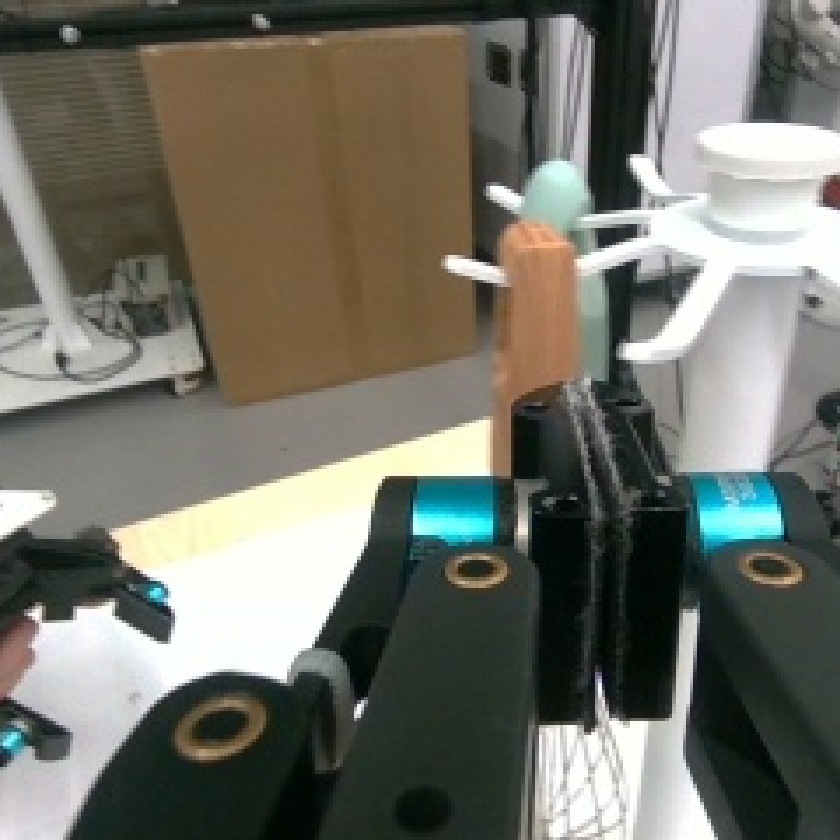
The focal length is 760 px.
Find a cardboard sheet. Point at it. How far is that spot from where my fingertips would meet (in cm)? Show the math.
Where the fingertips would meet: at (558, 463), depth ≈ 11.2 cm
Cardboard sheet: at (299, 194), depth ≈ 186.2 cm
Forward = object depth − fingertip depth = 186.2 − 11.2 = 175.0 cm
Right of the fingertips ≈ -49.5 cm
Down from the fingertips ≈ -55.6 cm
Total distance = √(forward² + right² + down²) = √(175.0² + (-49.5)² + (-55.6)²) = 190.2 cm
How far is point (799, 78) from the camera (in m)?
2.722
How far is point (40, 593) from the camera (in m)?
0.437
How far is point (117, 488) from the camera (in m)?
1.782
